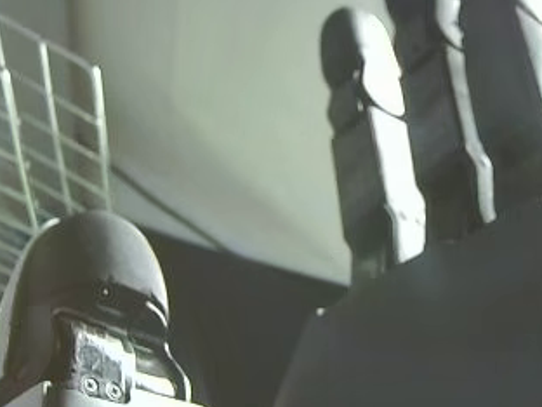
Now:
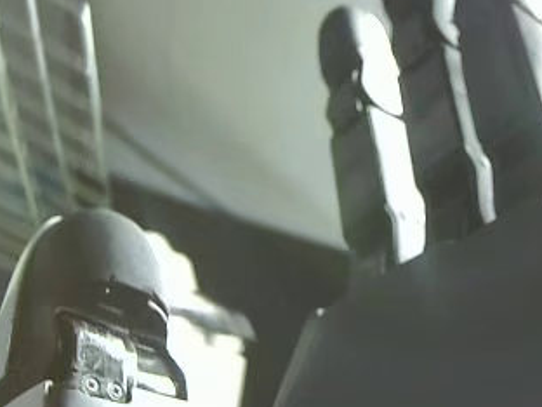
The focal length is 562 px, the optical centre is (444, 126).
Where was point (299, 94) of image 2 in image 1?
[302, 134]
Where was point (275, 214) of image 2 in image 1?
[280, 253]
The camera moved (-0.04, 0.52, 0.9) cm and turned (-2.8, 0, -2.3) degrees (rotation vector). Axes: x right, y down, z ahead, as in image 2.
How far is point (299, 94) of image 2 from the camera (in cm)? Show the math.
Same point in image 1: (302, 134)
Lens distortion: small
With the camera's turn undone = (302, 134) rotated by (2.8, 0, 2.3) degrees = (302, 101)
Shift in y = 101 - 94 = 7 px, too small to triangulate
Depth ~ 48.2 cm
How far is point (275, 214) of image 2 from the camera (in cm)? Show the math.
Same point in image 1: (280, 253)
Lens distortion: small
With the camera's turn undone = (280, 253) rotated by (2.8, 0, 2.3) degrees = (277, 218)
Shift in y = 218 - 214 = 4 px, too small to triangulate
Depth ~ 57.6 cm
